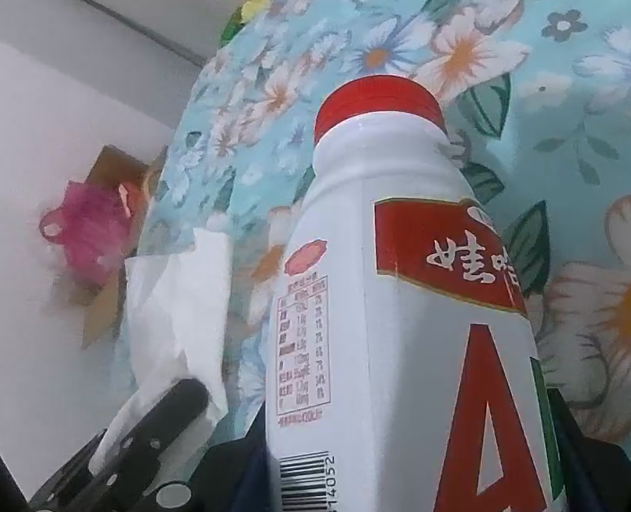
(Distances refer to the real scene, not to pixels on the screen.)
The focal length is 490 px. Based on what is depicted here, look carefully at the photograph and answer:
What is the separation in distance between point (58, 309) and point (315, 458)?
1532mm

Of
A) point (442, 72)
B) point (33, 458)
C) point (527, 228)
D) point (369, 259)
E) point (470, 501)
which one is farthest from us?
point (33, 458)

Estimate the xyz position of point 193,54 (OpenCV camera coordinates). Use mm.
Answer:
(-357, -547, 1233)

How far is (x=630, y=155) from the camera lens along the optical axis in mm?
140

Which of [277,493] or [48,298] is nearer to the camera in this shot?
[277,493]

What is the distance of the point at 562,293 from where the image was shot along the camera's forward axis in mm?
145

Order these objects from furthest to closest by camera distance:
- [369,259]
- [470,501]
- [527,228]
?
[527,228] → [369,259] → [470,501]

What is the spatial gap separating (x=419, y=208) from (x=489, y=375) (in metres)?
0.039

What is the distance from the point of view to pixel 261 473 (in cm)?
9.4

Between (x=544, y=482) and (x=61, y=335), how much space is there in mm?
1564

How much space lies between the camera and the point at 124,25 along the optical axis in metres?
1.104

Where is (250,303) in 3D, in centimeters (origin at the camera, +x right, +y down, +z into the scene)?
(-4.0, 2.8, 29.5)

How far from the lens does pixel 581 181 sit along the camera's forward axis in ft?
0.499

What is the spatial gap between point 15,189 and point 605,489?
1535 millimetres

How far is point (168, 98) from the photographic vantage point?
4.333ft

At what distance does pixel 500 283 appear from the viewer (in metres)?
0.097

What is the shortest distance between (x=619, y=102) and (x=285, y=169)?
21.8 cm

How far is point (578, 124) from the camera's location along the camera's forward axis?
0.160m

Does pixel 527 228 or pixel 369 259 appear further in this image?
pixel 527 228

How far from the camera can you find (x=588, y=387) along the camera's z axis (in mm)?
127

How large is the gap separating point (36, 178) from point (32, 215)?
11.7cm

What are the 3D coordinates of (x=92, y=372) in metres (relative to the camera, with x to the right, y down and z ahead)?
(-0.733, 0.353, 1.415)

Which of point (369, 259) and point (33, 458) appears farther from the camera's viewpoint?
point (33, 458)
